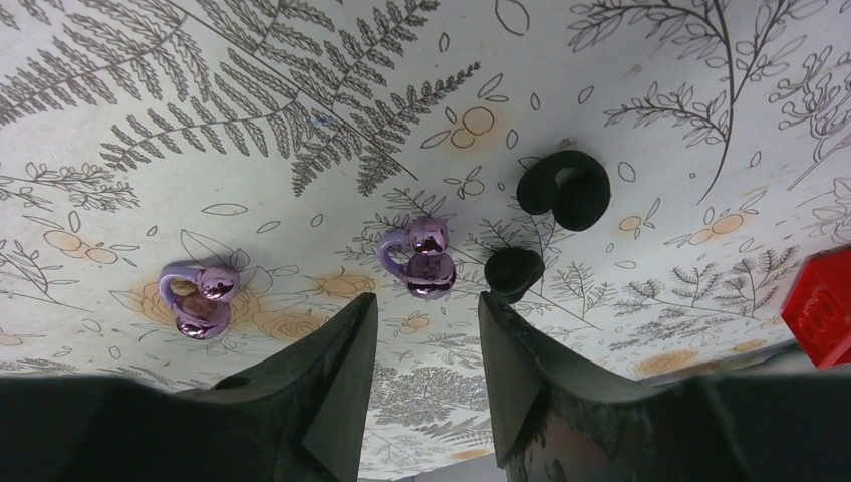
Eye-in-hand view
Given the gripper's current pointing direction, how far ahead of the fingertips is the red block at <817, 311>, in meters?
0.025 meters.
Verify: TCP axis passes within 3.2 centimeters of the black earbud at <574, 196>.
No.
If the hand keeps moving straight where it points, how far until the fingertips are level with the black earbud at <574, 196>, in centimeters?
1.0 centimeters.
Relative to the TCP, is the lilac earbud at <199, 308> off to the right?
No.
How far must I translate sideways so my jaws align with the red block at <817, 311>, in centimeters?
Right by 18.4 centimeters.
